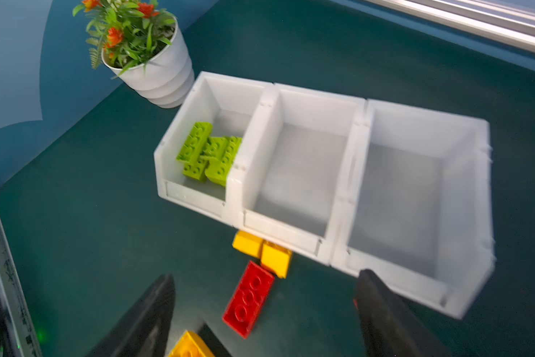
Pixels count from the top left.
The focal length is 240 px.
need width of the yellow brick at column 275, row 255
approx. 1.3in

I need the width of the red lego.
approx. 1.3in

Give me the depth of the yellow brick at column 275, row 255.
approx. 11.3in

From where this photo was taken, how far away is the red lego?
approx. 11.0in

